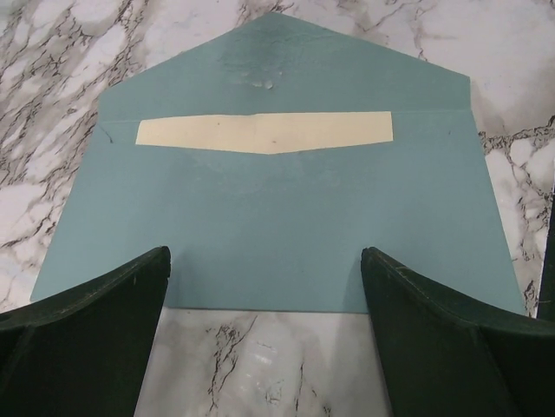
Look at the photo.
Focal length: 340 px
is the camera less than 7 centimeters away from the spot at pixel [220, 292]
no
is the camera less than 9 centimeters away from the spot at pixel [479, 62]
no
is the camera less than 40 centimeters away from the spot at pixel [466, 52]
yes
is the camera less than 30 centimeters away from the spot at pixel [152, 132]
yes
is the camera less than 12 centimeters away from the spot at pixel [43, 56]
no
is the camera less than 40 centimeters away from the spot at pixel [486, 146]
yes
